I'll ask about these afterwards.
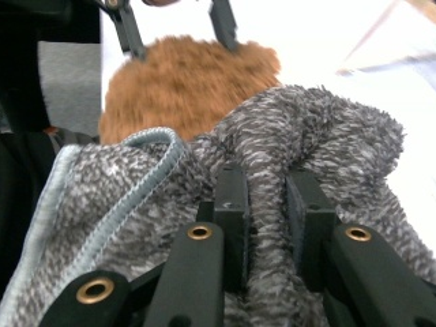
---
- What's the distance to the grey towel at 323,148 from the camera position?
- 121 millimetres
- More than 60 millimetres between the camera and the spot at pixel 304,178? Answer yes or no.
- yes
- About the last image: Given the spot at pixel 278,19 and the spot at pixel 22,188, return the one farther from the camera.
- the spot at pixel 278,19
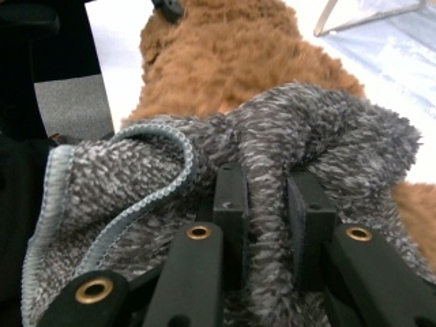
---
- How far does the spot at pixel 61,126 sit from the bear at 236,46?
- 1405 millimetres
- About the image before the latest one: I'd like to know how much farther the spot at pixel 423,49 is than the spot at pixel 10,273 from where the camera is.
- 127 millimetres
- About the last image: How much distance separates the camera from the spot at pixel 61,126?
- 1388 millimetres
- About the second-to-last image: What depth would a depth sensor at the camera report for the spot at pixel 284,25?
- 442 millimetres
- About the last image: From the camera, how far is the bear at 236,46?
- 188 millimetres
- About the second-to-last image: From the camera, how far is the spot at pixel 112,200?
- 96 millimetres
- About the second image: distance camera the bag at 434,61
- 338 millimetres
